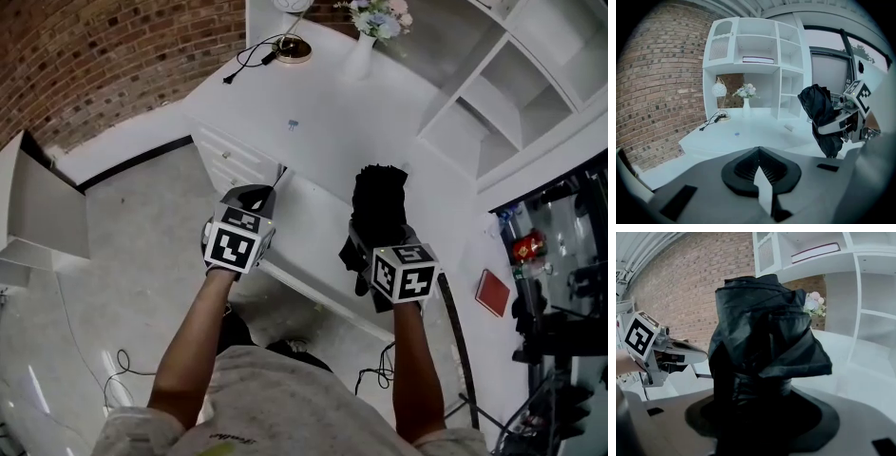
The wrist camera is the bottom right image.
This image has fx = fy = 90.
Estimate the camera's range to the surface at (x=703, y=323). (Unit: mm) 1166
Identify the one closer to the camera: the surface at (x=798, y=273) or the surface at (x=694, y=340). surface at (x=798, y=273)
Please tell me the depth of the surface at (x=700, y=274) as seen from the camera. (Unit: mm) 904
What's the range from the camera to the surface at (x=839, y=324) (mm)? 702
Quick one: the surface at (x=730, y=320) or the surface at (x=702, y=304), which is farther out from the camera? surface at (x=702, y=304)
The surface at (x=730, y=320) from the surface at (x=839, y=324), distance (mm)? 1089
